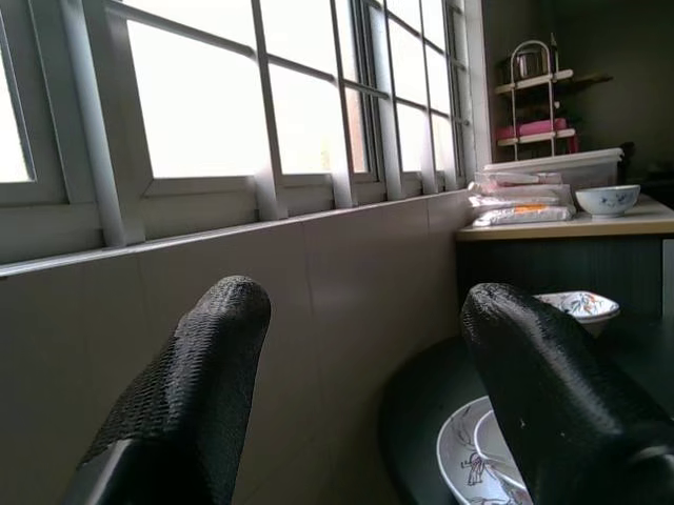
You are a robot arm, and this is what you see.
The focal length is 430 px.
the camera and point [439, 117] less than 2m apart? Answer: Yes.
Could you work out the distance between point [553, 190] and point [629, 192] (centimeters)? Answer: 13.8cm.
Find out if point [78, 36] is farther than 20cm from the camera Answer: Yes.
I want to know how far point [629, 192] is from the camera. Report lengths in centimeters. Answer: 84.5cm.
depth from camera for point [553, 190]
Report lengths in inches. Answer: 36.3in.
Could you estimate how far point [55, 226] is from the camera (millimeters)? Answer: 334mm.
